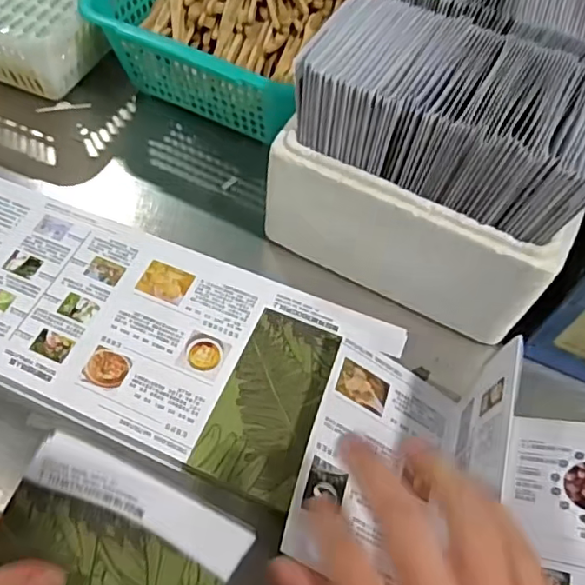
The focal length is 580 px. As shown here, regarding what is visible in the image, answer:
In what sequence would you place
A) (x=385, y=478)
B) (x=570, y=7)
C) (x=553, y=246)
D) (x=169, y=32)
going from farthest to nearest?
(x=169, y=32), (x=570, y=7), (x=553, y=246), (x=385, y=478)

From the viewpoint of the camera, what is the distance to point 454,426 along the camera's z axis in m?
0.46

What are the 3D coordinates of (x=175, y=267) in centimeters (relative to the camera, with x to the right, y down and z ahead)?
(-10.2, -2.2, 49.5)

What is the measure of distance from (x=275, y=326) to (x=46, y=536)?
240mm

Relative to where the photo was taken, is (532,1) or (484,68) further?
(532,1)

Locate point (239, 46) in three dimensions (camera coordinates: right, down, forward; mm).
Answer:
(-58, -266, 628)

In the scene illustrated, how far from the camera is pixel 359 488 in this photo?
26.4 cm

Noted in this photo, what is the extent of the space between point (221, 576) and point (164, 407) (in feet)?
0.53

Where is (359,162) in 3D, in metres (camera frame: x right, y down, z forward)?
(0.050, -0.099, 0.453)

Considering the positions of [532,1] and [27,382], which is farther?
[532,1]

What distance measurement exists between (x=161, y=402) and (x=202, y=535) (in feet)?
0.50

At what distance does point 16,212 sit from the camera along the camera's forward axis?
51.8 centimetres

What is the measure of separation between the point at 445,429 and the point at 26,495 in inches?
12.18

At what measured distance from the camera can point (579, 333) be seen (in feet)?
1.50

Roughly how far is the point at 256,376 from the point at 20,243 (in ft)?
0.81

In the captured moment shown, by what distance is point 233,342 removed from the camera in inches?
18.03

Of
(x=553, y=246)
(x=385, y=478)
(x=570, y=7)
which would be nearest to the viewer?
(x=385, y=478)

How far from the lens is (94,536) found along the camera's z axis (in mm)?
285

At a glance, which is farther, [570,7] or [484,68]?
[570,7]

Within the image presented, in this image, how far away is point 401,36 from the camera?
441 mm

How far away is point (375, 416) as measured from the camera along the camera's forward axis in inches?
16.84

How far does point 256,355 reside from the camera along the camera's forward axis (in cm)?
45.4

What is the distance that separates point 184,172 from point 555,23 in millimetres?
349
